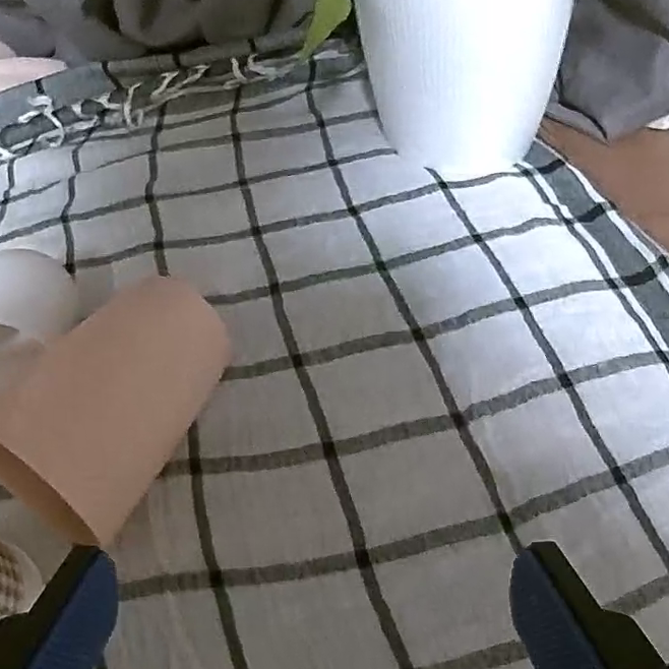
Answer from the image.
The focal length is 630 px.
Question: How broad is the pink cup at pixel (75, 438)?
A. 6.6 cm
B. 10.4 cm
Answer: A. 6.6 cm

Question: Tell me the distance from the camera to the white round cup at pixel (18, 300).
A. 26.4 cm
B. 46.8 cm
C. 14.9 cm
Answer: A. 26.4 cm

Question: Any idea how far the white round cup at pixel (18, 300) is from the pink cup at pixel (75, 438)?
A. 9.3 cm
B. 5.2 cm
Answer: A. 9.3 cm

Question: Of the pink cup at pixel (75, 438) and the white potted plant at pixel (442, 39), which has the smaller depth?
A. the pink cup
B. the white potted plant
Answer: A. the pink cup

